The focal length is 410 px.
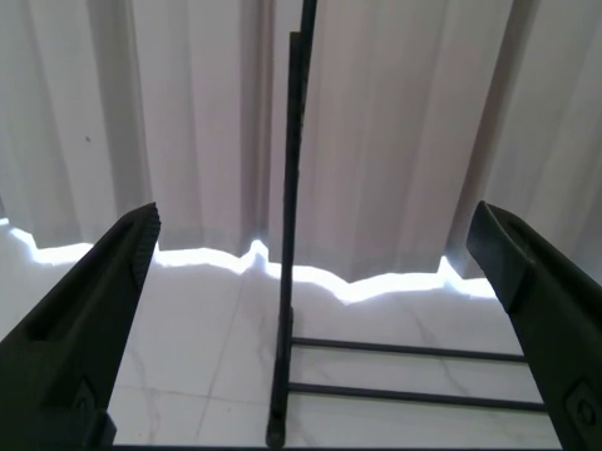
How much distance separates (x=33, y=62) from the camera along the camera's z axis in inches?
39.67

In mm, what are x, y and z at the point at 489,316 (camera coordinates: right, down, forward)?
(532, 258, 1177)

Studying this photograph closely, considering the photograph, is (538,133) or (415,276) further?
(415,276)

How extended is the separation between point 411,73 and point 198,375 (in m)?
0.881

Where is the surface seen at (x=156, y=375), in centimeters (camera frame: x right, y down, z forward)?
(-33.7, 34.9, 92.9)

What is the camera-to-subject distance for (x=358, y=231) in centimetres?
117.8

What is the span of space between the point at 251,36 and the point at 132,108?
382 mm

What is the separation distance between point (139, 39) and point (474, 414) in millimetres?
1175

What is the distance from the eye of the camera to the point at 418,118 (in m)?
1.053

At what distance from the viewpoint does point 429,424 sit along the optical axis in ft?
2.896

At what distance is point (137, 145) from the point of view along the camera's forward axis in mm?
1144

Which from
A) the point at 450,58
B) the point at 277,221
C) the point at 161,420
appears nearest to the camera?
the point at 161,420

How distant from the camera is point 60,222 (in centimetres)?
122.2

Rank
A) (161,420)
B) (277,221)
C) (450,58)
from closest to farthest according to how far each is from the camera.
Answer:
(161,420) → (450,58) → (277,221)

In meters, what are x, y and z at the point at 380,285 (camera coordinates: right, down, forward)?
(0.238, 0.181, 1.248)

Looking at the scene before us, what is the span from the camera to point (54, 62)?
1001mm

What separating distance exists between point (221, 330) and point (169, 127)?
1.853 feet

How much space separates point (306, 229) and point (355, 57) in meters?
0.497

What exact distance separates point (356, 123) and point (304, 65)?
0.492 m

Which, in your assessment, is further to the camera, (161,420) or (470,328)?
(470,328)

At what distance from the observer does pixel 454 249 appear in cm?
125.8

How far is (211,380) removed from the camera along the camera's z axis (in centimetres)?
93.1

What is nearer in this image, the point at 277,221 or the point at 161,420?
the point at 161,420
